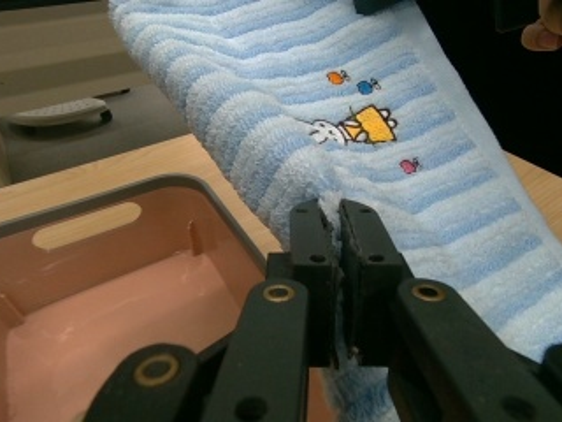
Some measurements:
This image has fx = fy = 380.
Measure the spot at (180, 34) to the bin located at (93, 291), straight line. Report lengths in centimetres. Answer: 25.4 centimetres.
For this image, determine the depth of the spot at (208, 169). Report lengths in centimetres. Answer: 49.5 centimetres.
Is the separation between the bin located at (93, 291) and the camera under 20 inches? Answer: Yes.
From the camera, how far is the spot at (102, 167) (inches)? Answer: 19.7 inches.
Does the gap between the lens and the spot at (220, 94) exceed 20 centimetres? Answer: No.
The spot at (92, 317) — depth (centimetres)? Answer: 32.1 centimetres.
